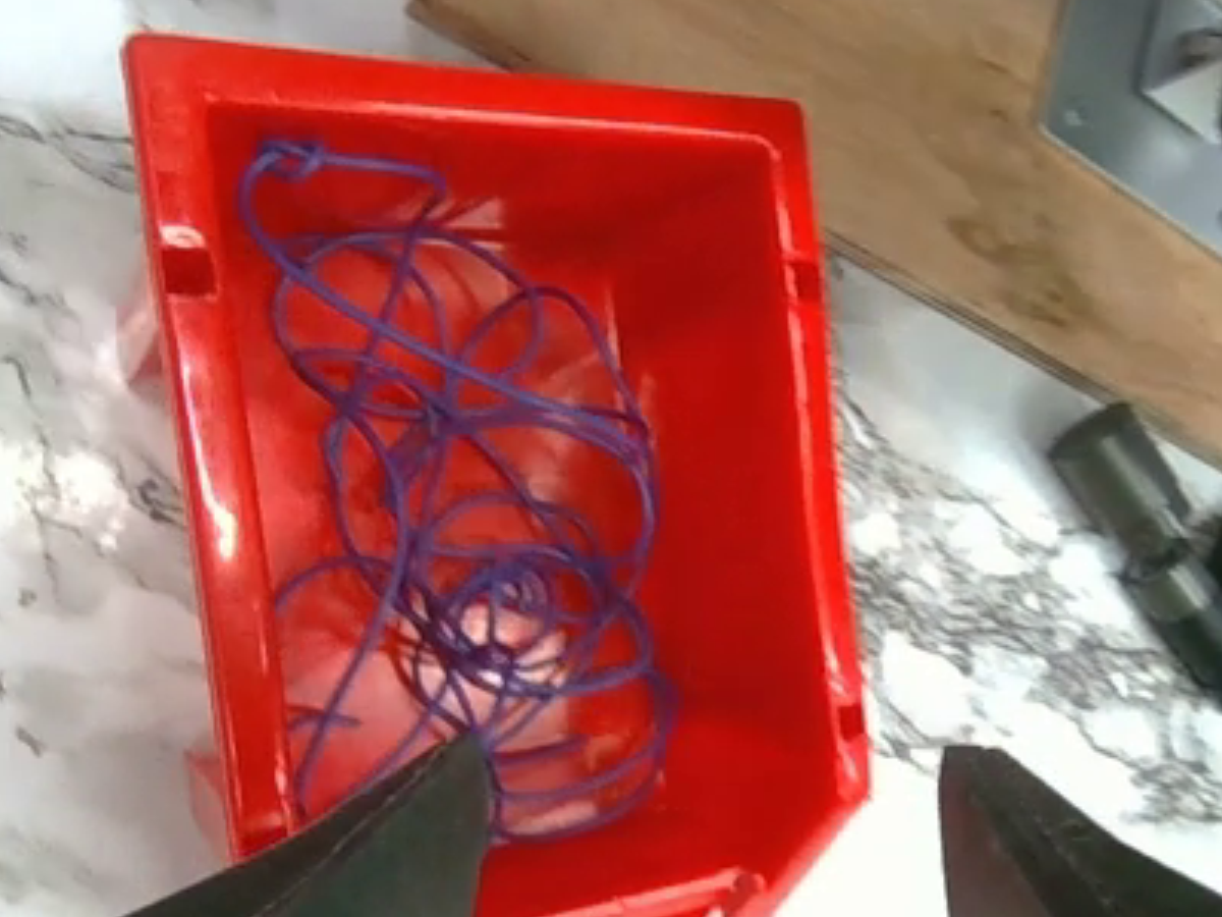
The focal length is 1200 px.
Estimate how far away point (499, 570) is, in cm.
27.6
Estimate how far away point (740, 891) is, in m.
0.271
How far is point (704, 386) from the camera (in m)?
0.264
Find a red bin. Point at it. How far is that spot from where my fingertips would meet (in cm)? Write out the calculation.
Where the fingertips would meet: pixel (720, 777), depth ≈ 14.9 cm
Red bin: pixel (826, 582), depth ≈ 24.0 cm
Forward = object depth - fingertip depth = 24.0 - 14.9 = 9.1 cm
Right of the fingertips ≈ 1.7 cm
Down from the fingertips ≈ -2.7 cm
Straight-line distance = sqrt(forward^2 + right^2 + down^2) = sqrt(9.1^2 + 1.7^2 + (-2.7)^2) = 9.6 cm
